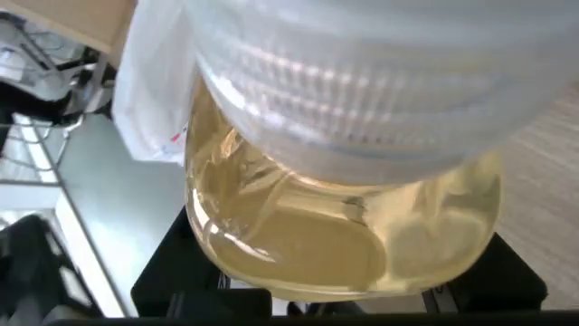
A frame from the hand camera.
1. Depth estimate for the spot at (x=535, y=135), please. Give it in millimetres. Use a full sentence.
The depth of the spot at (x=535, y=135) is 213 mm.
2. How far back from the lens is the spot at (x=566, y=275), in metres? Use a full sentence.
The range from the camera to the spot at (x=566, y=275) is 0.194 m.
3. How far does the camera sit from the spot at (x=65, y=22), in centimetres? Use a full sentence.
Measured from the camera, the spot at (x=65, y=22) is 60.3 cm away.
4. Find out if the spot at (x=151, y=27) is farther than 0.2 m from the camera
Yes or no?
Yes
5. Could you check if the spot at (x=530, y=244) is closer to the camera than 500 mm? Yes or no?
Yes
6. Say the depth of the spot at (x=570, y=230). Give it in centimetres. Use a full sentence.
The camera is separated from the spot at (x=570, y=230) by 19.6 cm.
